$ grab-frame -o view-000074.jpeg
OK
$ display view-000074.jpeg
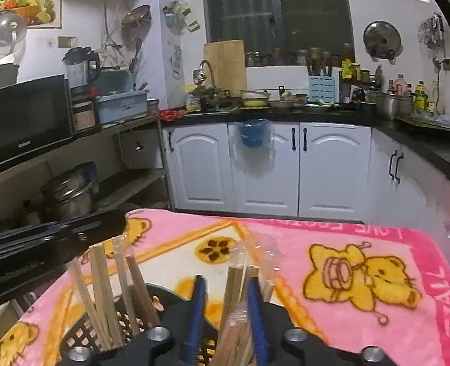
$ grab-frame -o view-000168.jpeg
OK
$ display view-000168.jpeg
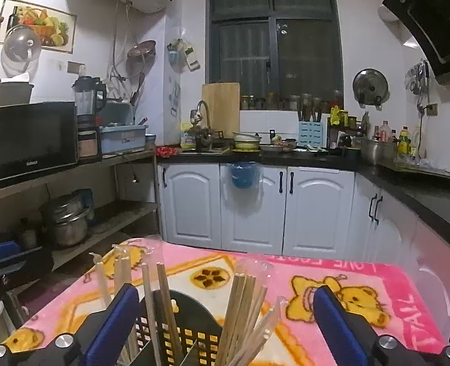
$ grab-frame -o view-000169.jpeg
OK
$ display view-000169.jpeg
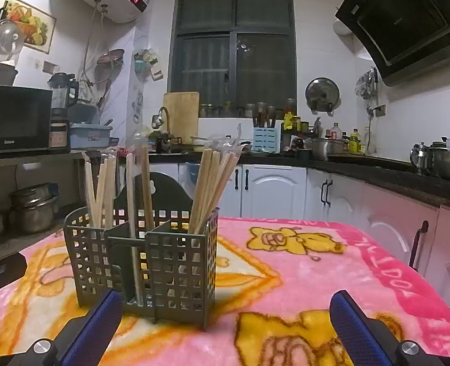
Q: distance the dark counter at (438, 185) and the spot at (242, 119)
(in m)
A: 1.88 m
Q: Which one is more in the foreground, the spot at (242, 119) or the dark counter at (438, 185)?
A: the dark counter at (438, 185)
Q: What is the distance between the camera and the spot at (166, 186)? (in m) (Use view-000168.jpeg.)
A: 1.71 m
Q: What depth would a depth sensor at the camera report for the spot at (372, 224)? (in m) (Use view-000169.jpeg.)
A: 0.68 m
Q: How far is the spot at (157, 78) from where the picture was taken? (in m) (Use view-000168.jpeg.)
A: 1.87 m
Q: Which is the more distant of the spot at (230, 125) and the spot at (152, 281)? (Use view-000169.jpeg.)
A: the spot at (230, 125)
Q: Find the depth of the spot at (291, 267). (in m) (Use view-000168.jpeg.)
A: 0.59 m
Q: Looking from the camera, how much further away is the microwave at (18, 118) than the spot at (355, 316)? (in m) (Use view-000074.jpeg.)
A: 0.36 m
